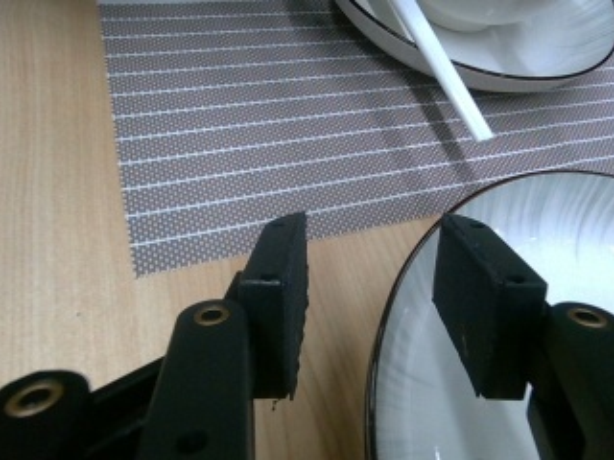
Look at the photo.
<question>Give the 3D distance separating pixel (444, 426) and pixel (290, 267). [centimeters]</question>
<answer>8.6 cm</answer>
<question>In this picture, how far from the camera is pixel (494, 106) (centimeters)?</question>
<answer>22.3 cm</answer>
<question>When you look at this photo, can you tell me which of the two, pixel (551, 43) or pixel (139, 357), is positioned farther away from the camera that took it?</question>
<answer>pixel (551, 43)</answer>
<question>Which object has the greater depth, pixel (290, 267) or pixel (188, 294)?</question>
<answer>pixel (188, 294)</answer>
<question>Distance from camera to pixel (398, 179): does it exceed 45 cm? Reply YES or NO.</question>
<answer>NO</answer>
